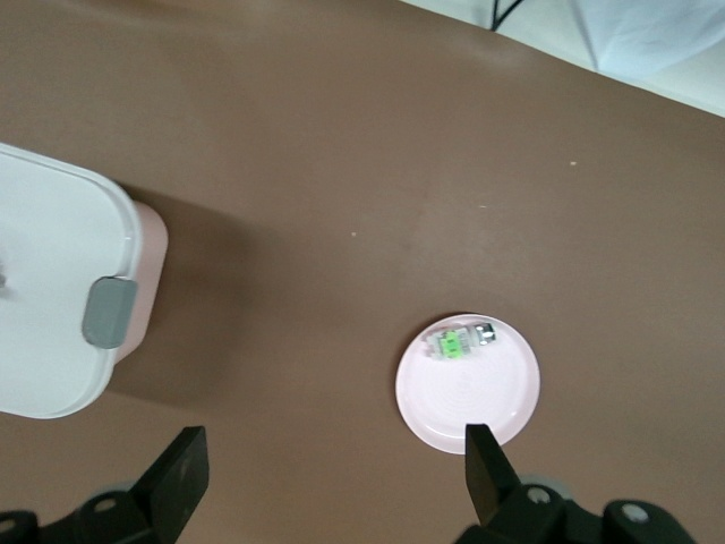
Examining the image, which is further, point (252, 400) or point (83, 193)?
point (252, 400)

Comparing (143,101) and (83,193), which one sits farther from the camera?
(143,101)

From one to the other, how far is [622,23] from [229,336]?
2.087 feet

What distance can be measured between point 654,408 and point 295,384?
487mm

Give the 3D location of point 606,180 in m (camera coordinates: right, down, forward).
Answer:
(0.313, -0.121, 0.564)

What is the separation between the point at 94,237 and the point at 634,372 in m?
0.661

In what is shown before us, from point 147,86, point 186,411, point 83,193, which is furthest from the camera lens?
point 186,411

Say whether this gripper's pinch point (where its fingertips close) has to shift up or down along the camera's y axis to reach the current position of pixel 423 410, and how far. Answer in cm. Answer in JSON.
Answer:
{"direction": "down", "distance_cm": 12.1}

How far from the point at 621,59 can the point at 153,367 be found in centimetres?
71.7

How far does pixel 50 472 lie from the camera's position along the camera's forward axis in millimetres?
571

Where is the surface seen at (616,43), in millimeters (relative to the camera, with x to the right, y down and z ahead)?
(318, -291, 549)

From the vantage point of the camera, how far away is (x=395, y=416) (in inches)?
22.83

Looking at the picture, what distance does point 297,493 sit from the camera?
1.916ft

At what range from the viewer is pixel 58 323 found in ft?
1.327

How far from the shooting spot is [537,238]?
567 millimetres

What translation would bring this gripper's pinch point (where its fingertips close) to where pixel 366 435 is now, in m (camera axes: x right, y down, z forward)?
(0.013, 0.155, 0.417)

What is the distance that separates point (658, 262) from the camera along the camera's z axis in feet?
1.886

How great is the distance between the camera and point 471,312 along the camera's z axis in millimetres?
572

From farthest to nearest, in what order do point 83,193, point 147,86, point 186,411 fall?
point 186,411 > point 147,86 > point 83,193

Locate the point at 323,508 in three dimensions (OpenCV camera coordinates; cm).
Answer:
(-5.6, 31.6, 58.7)

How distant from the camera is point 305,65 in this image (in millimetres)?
540

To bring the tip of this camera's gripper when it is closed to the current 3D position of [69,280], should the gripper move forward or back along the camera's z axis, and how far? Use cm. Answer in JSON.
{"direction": "forward", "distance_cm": 23.7}

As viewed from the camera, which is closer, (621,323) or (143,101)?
(143,101)

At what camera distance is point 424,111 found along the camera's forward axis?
1.801ft

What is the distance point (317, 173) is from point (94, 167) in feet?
0.910

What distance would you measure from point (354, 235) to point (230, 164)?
177mm

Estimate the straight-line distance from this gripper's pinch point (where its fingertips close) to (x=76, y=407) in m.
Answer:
0.370
